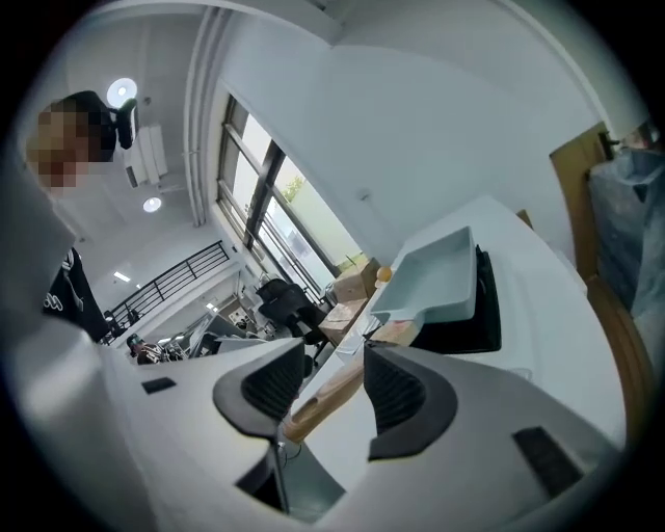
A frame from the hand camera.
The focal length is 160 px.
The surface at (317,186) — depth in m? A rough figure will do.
1.5 m
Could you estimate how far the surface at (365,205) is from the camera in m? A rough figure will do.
1.4 m
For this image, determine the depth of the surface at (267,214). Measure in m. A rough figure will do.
3.0 m
